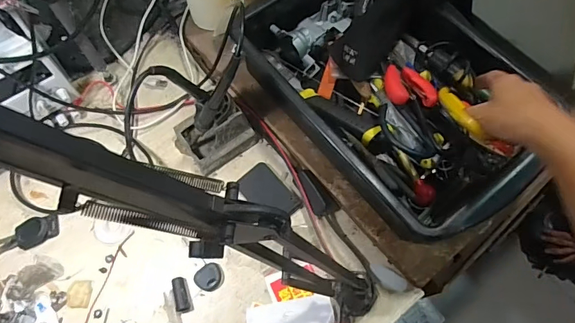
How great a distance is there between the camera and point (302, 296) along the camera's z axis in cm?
49.9

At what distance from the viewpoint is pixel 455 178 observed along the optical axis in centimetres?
49.8

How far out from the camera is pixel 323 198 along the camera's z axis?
0.538 meters

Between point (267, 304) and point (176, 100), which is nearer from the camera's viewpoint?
point (267, 304)

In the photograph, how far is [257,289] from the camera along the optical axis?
50.3 centimetres

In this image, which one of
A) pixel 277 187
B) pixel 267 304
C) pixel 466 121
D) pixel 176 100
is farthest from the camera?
pixel 176 100

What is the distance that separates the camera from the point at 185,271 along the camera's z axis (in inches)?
20.11

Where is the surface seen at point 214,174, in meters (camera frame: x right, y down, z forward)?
(-0.099, 0.017, 0.556)

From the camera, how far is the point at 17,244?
1.700ft

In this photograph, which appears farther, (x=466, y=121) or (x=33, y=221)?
(x=33, y=221)

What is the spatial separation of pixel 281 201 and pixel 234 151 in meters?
0.093

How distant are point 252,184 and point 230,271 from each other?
11.4 centimetres

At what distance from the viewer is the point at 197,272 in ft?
1.660

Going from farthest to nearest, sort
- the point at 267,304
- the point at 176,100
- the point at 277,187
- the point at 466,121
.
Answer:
the point at 176,100
the point at 277,187
the point at 267,304
the point at 466,121

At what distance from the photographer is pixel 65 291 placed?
501 mm

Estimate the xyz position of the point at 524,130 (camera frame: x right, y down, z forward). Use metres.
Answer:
(0.193, -0.026, 0.336)

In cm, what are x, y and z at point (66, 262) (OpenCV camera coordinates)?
(-27.8, 12.6, 51.7)

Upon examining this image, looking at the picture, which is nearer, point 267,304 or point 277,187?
point 267,304

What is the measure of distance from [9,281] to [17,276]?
11mm

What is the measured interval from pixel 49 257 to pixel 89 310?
85 mm

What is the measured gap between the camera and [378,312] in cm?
49.2

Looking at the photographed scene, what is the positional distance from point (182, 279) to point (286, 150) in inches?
8.17

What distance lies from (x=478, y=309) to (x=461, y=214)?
35.31 inches
